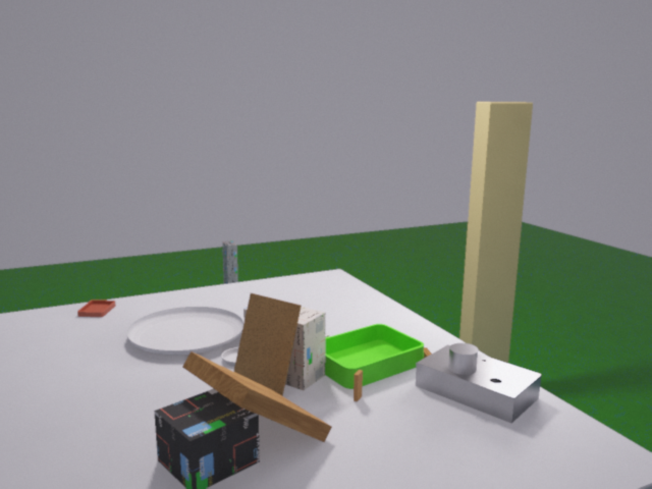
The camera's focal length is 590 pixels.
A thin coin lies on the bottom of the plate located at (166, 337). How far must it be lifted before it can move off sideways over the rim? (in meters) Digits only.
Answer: 0.02
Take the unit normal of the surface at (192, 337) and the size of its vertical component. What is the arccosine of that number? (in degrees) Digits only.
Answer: 0
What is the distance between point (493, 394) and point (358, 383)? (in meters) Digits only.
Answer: 0.23
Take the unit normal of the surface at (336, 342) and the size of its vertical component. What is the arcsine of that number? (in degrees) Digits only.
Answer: 0
